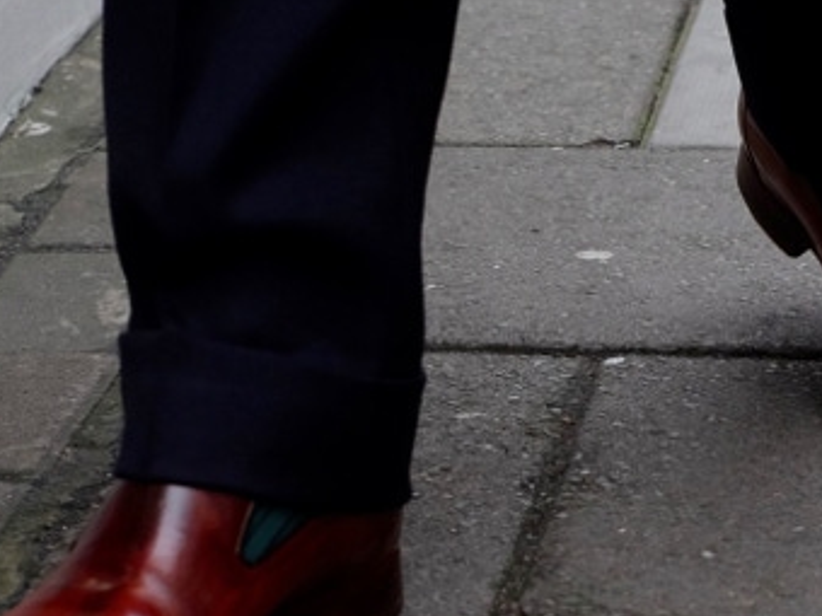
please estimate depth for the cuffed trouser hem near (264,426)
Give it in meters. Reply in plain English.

The estimated depth of the cuffed trouser hem near (264,426) from the camera is 2.24 metres.

